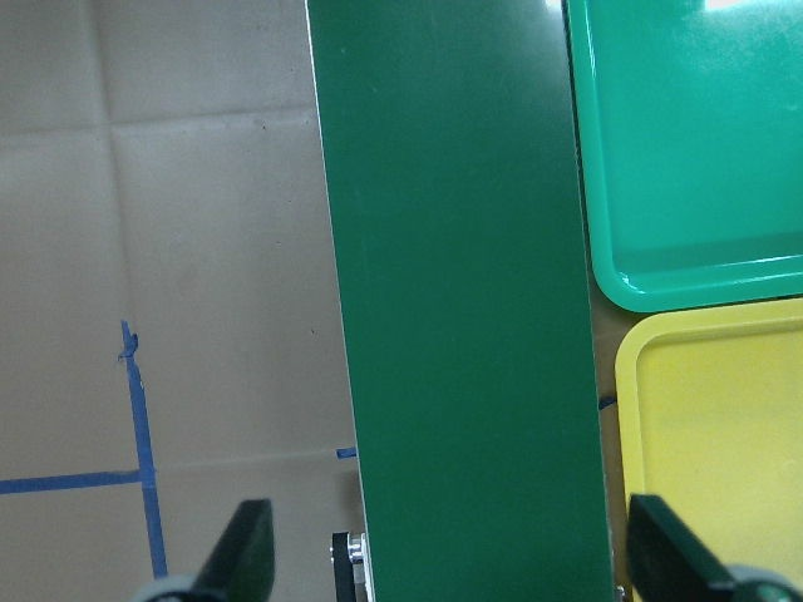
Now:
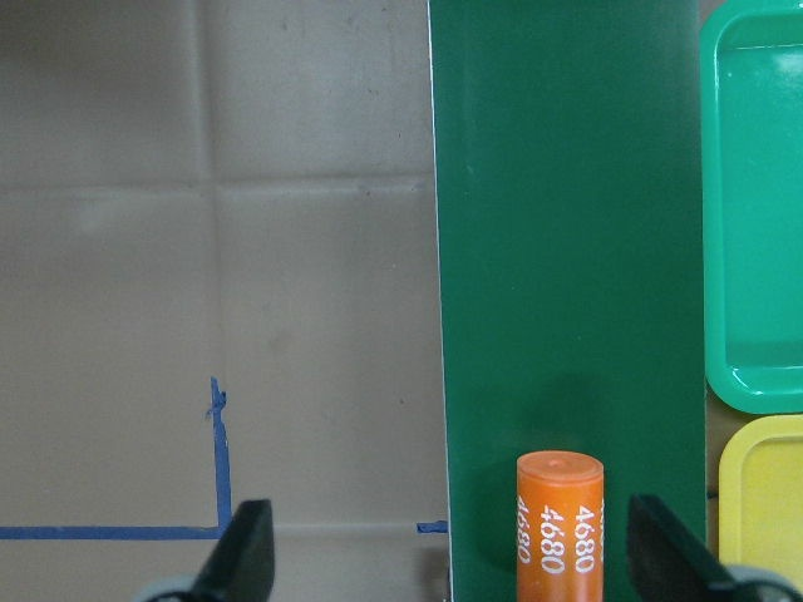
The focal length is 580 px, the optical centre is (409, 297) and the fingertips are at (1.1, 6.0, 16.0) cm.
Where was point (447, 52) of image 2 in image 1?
out of view
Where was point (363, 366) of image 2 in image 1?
[272, 299]
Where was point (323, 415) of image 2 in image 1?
[236, 351]
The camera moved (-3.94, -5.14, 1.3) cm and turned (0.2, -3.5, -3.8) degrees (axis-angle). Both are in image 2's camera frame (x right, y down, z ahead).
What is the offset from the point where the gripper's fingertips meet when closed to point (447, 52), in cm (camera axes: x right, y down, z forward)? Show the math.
Match in image 1: out of view, so can't triangulate
Depth ≈ 31.9 cm
Right of the camera = (x - centre x) * depth / focal length = (447 - 409) * 31.9 / 580 = 2.1 cm
Down from the camera = (y - centre y) * depth / focal length = (52 - 297) * 31.9 / 580 = -13.5 cm
From the fingertips = (right, down, depth) - fingertips = (2.1, -13.5, 31.9) - (1.1, 6.0, 16.0) = (1.0, -19.5, 15.9) cm
Would closing now pinch that exact spot? no
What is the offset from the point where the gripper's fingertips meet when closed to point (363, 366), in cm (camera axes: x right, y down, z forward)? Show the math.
Match in image 1: (272, 299)
Lens distortion: small
Without the rotation = (272, 299) rotated by (-0.2, 3.5, 3.8) degrees = (309, 293)
Parallax in y = 293 - 366 = -73 px
Pixels from centre = 293 - 297 = -4 px
Depth = (focal length * move down - pixels from centre * move ahead) / parallax = (580 * (-5.14) - (-4) * 1.3) / (-73) = (-2981.2 - (-5.2)) / (-73) = -2976 / (-73) = 40.8 cm
Right of the camera = (x - centre x) * depth / focal length = (363 - 409) * 40.8 / 580 = -3.2 cm
Down from the camera = (y - centre y) * depth / focal length = (366 - 297) * 40.8 / 580 = 4.9 cm
From the fingertips = (right, down, depth) - fingertips = (-3.2, 4.9, 40.8) - (1.1, 6.0, 16.0) = (-4.3, -1.1, 24.8) cm
Would closing now pinch that exact spot? no
